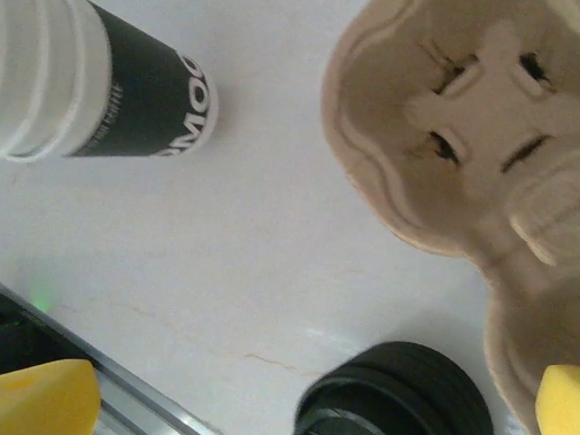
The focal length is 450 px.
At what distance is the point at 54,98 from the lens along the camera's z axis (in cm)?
19.6

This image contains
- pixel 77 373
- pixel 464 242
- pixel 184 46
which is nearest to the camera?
pixel 77 373

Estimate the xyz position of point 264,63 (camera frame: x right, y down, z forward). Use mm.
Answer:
(-17, -103, 304)

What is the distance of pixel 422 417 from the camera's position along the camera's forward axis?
184 millimetres

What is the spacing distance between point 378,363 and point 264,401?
0.385 ft

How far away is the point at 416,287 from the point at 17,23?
21.6 centimetres

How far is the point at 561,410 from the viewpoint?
0.08 metres

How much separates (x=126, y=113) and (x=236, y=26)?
0.13m

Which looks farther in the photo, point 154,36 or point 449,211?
point 154,36

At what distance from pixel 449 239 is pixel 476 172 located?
0.158ft

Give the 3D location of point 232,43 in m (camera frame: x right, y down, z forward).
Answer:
(-0.040, -0.123, 0.321)

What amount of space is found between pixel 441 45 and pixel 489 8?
0.071ft

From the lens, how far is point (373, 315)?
255 mm

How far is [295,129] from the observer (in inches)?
11.36

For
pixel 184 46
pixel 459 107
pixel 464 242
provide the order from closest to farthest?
1. pixel 464 242
2. pixel 459 107
3. pixel 184 46

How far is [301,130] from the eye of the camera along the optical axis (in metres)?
0.29

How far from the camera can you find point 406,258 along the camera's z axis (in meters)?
0.24

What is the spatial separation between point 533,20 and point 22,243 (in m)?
0.51

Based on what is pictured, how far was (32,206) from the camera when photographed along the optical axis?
1.571 ft

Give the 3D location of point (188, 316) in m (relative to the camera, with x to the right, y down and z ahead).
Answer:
(-0.076, 0.074, 0.342)

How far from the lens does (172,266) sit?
35.4cm

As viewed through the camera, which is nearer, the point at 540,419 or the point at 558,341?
the point at 540,419

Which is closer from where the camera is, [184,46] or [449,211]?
[449,211]
